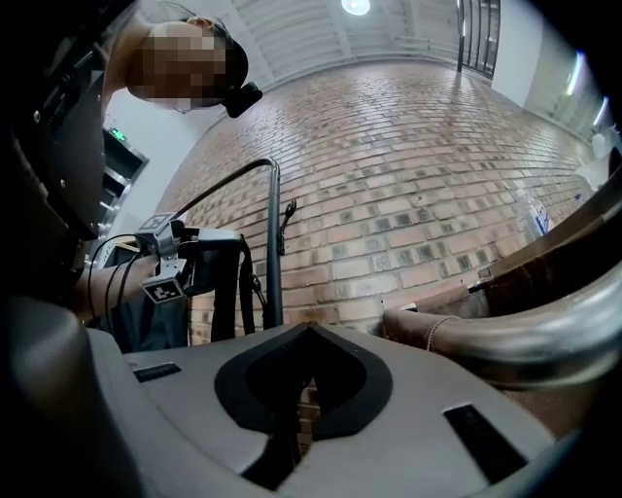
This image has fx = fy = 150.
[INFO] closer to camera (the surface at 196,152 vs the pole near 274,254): the pole near 274,254
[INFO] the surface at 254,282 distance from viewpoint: 260 millimeters
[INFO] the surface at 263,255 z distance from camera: 562 millimeters
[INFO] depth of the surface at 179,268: 177 millimeters
